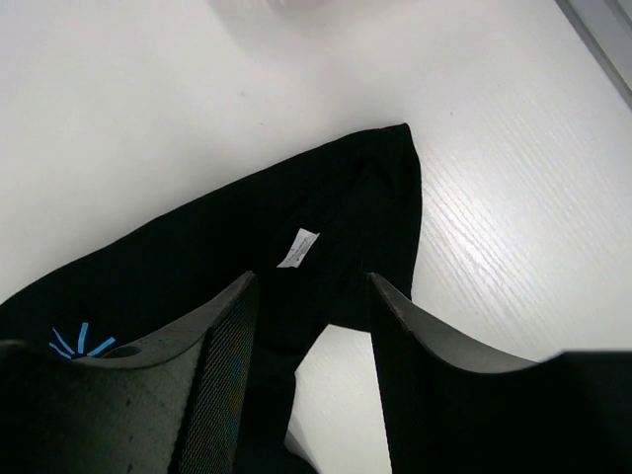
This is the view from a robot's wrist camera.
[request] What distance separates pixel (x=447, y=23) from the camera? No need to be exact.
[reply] roughly 0.30 m
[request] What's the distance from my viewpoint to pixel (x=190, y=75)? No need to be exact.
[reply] roughly 0.32 m
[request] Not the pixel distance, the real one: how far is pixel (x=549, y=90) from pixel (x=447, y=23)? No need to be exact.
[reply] roughly 0.09 m
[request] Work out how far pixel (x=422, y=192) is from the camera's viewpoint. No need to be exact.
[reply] roughly 0.31 m
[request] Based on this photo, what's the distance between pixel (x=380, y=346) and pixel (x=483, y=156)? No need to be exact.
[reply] roughly 0.23 m
